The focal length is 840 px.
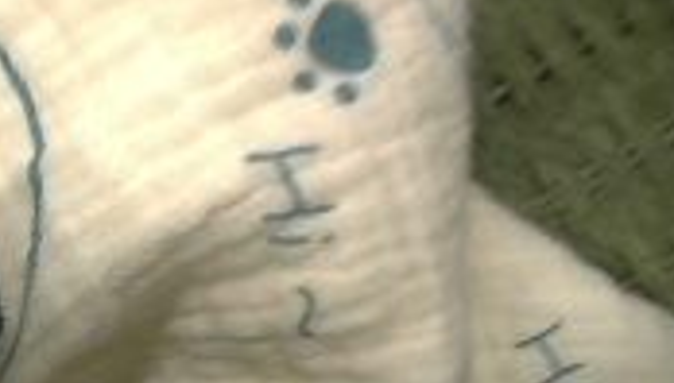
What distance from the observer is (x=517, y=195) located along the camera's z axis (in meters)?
0.177

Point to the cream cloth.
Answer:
(300, 292)

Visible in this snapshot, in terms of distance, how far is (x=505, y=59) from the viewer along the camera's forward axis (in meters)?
0.182

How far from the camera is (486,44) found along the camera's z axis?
0.602ft

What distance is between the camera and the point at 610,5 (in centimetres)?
18.3

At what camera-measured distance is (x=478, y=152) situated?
179mm
